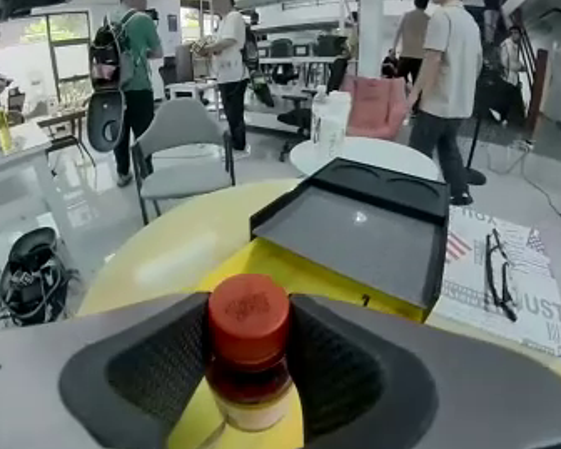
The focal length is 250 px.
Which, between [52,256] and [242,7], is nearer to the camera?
[52,256]

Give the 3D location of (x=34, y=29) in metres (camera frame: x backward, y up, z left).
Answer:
(-2.678, 3.680, 4.924)

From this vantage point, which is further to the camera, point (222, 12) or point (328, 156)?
point (222, 12)

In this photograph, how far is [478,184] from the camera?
210.7cm

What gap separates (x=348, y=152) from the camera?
884mm

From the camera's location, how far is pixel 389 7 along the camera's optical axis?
566.3 centimetres

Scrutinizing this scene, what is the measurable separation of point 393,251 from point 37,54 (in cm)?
661.5

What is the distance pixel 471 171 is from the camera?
2.265 metres

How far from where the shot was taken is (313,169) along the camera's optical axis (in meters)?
0.748

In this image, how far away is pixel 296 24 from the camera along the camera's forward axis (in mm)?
2271

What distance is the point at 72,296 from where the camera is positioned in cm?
105.3

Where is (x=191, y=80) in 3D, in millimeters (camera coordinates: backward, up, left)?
(-2667, 1755, 1094)

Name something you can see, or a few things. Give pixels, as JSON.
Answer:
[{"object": "small bottle", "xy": [246, 394]}]

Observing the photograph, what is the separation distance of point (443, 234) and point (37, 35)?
21.986ft

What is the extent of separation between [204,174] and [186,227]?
2.895ft

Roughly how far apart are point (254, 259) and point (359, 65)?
3017 millimetres

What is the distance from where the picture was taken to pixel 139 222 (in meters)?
1.718

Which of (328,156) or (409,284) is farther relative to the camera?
(328,156)
